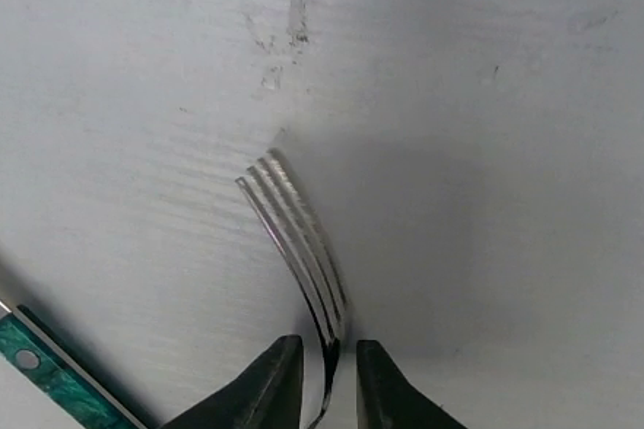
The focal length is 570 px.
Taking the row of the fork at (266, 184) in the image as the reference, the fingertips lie below it.
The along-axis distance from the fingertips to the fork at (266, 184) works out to 22 millimeters.
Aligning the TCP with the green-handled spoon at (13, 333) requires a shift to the left.
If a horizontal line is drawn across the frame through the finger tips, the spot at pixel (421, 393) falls below it.
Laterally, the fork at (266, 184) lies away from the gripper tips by 14 millimeters to the left.
